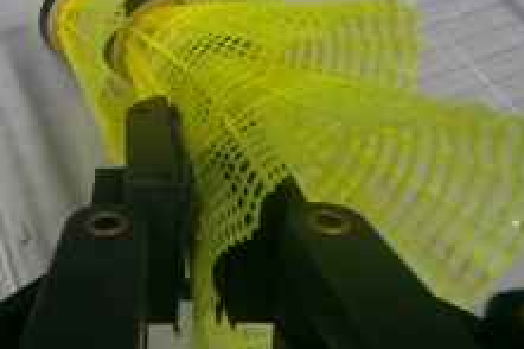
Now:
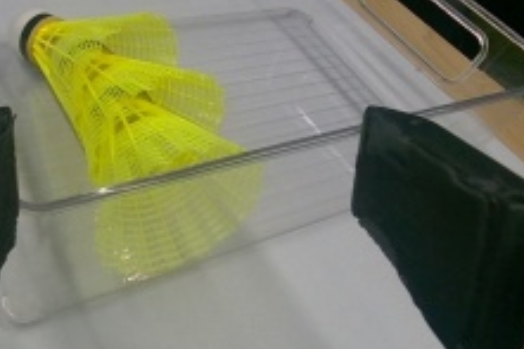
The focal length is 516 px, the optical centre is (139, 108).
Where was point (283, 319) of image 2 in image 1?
out of view
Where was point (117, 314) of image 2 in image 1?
out of view
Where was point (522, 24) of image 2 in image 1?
out of view
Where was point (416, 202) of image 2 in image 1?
on the gripper
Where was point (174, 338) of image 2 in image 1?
out of view
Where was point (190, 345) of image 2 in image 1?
out of view
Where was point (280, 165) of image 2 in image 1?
out of view
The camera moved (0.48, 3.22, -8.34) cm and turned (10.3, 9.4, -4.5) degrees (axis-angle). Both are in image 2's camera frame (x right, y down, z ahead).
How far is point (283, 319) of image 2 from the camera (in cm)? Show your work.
Same point in image 1: out of view, so can't triangulate
Depth by eye ≈ 20.4 cm
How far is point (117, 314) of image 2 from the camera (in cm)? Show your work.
Same point in image 1: out of view, so can't triangulate
Depth by eye ≈ 19.1 cm
